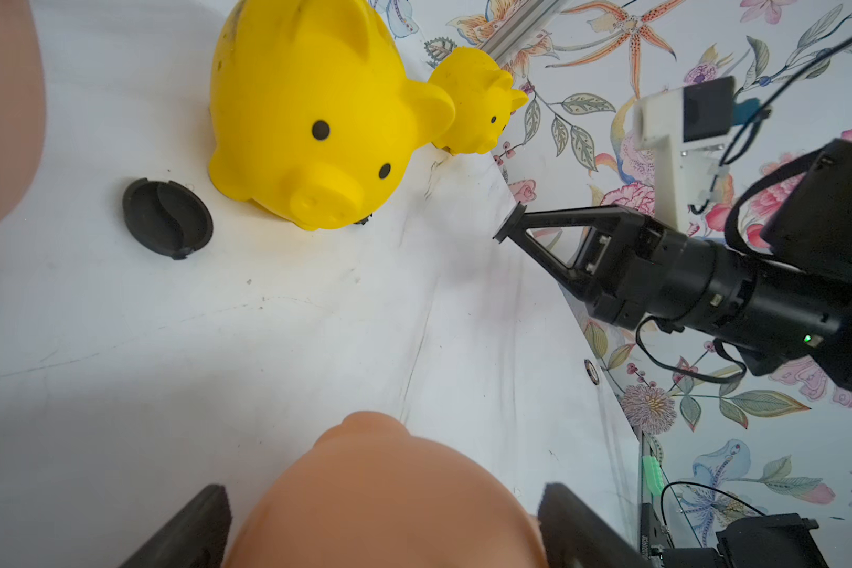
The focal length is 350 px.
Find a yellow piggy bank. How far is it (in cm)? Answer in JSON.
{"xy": [322, 116], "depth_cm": 14.3}
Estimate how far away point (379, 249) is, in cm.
27.5
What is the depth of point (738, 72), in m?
0.526
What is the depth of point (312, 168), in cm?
15.1
